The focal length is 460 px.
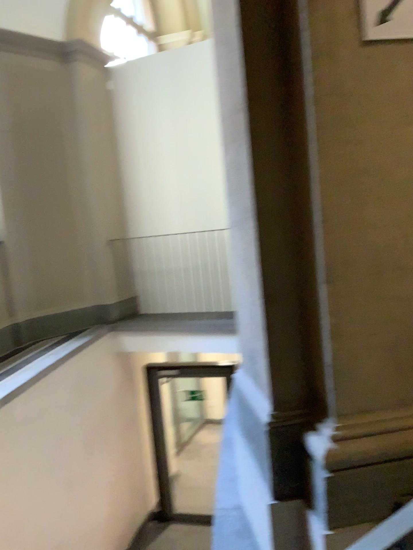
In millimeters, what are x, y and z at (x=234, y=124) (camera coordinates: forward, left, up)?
(1836, -108, 594)

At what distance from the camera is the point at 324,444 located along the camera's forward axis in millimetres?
1634

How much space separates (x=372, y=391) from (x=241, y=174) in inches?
38.0

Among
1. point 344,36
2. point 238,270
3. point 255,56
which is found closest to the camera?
point 344,36

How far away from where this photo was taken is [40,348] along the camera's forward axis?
4.51 m

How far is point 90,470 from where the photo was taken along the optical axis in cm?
477

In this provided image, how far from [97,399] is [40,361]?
1.13 meters

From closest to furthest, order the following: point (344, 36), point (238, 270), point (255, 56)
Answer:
point (344, 36)
point (255, 56)
point (238, 270)

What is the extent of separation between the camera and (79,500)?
4.49 m

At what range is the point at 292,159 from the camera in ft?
5.75

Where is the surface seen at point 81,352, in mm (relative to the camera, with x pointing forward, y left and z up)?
(4590, 1253, -789)

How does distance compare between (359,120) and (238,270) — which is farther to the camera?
(238,270)

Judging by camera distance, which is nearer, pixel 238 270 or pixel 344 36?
pixel 344 36

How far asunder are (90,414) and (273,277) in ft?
11.9

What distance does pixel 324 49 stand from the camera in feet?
5.16

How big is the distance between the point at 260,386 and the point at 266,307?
0.35 metres

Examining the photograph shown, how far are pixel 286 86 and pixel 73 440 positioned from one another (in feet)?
12.5

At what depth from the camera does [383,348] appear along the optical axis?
5.58ft

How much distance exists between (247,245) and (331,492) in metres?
0.96

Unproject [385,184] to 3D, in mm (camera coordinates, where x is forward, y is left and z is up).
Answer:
(1648, -636, 318)

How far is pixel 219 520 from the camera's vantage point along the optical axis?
7.93ft

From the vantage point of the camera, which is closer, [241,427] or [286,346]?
[286,346]

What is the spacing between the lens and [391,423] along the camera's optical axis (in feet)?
5.54
